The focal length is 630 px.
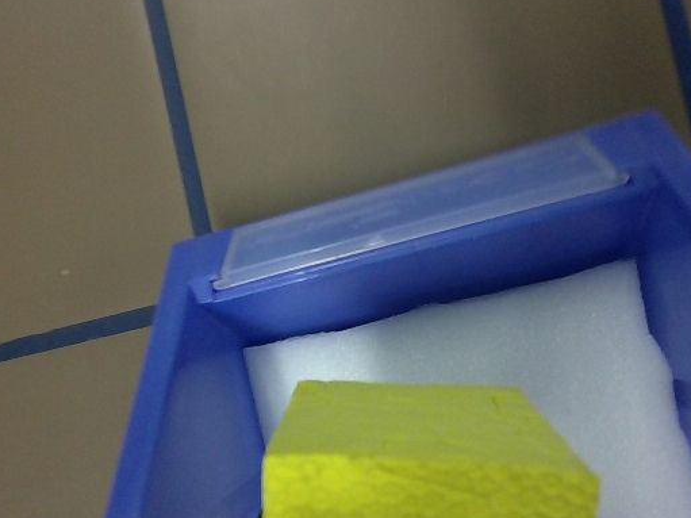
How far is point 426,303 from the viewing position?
0.265 m

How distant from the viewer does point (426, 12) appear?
0.301m

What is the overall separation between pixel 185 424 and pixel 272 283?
60mm

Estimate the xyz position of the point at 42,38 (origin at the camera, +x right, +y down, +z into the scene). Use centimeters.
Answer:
(-16.0, -11.6, 33.9)

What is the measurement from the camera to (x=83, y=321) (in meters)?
0.325

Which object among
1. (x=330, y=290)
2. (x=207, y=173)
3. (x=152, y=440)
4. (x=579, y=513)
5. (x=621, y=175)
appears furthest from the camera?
(x=207, y=173)

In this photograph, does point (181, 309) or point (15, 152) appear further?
point (15, 152)

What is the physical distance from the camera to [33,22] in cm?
34.1

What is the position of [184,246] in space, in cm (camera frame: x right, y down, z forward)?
(-6.7, -0.5, 26.3)

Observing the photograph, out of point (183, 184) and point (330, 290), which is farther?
point (183, 184)

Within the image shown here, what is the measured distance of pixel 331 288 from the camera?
245mm

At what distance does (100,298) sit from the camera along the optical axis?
1.062ft

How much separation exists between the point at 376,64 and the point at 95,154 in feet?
0.498

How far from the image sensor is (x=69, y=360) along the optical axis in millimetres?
325

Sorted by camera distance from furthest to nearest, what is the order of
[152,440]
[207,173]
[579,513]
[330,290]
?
[207,173]
[330,290]
[152,440]
[579,513]

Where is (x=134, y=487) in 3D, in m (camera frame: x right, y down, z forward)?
(-0.061, 0.066, 0.180)

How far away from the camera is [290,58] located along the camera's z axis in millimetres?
313

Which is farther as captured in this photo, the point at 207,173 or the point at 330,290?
the point at 207,173

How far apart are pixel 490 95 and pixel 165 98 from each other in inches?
6.37

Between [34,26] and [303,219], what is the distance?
202mm

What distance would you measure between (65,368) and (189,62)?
0.555 ft

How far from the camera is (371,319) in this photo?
27.2cm

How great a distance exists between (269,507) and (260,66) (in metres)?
0.244
